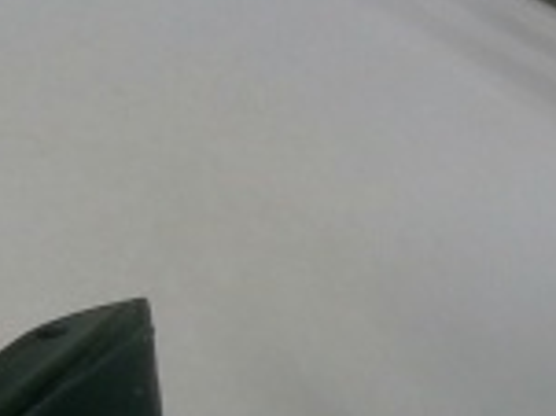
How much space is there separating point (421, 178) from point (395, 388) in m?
0.062

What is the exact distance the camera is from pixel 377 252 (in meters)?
0.193

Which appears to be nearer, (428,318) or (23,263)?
(428,318)

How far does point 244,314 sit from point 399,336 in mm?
36

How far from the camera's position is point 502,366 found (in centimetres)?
16.5

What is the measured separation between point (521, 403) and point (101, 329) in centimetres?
10.4

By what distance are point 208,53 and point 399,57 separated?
5.8cm

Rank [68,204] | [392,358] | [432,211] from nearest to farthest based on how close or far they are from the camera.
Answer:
1. [392,358]
2. [432,211]
3. [68,204]

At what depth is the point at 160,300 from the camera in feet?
0.646

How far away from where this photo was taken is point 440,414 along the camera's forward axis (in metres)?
0.161

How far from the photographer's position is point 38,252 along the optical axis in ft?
0.703

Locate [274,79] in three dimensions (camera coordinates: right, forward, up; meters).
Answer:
(0.000, 0.244, 0.037)

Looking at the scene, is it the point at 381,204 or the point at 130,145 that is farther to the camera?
the point at 130,145

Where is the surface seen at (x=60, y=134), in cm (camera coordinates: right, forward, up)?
(-5.7, 24.3, 1.9)

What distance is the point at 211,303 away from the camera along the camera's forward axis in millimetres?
193

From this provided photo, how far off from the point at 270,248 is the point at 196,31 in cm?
9.3

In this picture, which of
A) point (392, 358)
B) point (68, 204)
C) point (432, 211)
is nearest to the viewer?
point (392, 358)

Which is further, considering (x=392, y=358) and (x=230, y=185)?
(x=230, y=185)

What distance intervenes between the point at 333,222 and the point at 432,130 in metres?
0.040

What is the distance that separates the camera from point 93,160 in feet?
0.766

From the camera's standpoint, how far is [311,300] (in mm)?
188

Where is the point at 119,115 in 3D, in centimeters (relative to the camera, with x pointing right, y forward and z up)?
(-4.2, 24.4, 2.5)

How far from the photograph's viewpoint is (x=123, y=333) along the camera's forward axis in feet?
0.283
